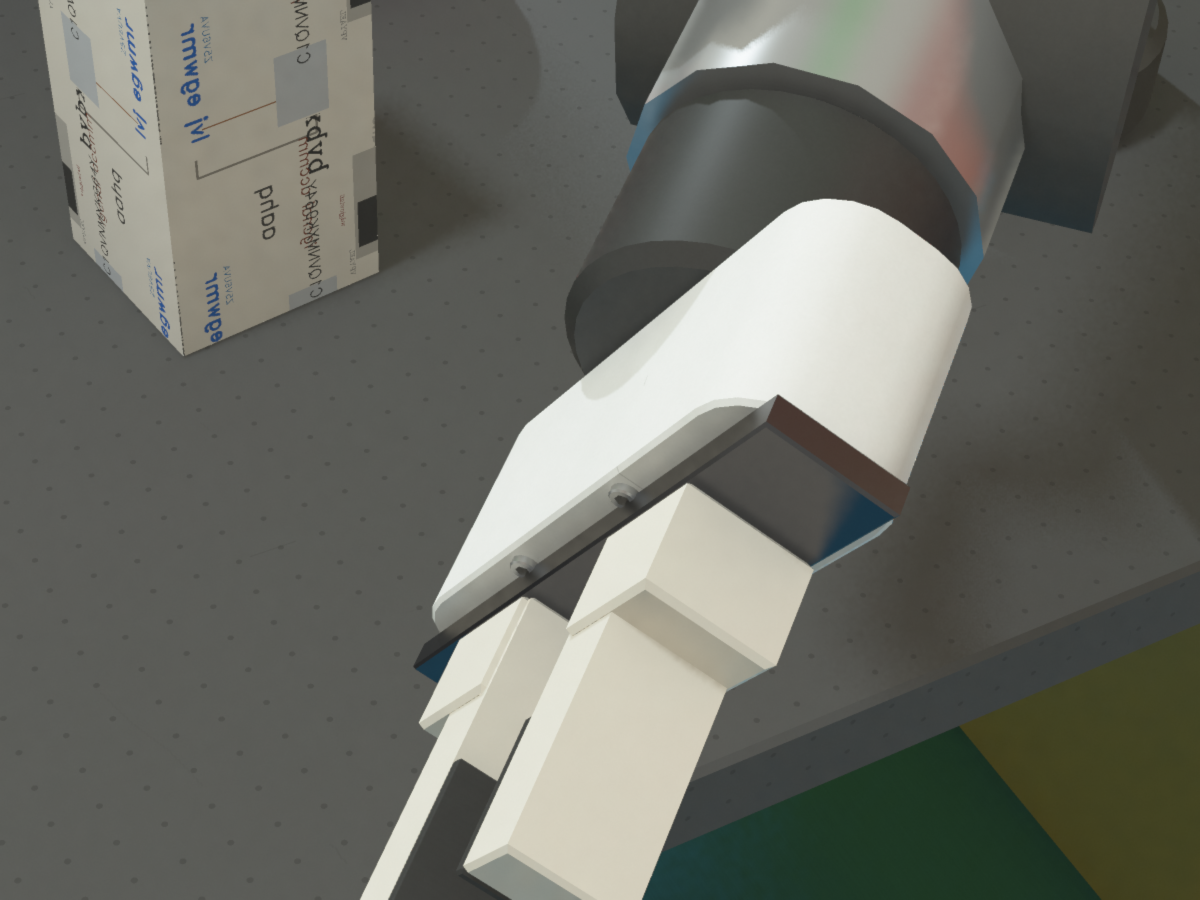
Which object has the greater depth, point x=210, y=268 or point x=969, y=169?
point x=210, y=268
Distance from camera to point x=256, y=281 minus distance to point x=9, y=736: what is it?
0.106 metres
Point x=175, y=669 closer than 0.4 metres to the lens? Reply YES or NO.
NO
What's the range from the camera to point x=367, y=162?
0.677 metres
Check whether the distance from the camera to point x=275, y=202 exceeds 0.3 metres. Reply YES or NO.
YES
